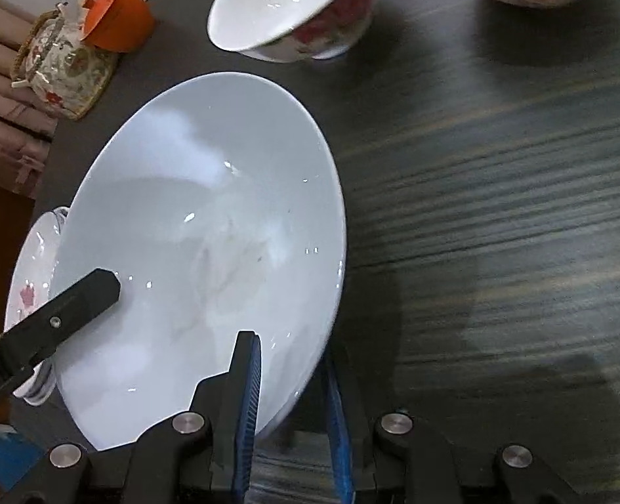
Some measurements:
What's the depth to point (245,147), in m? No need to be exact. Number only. 0.16
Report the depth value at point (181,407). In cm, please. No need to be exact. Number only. 16
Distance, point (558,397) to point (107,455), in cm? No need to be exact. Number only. 14
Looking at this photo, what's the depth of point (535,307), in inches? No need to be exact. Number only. 5
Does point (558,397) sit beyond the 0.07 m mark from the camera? yep
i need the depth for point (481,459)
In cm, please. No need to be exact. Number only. 7
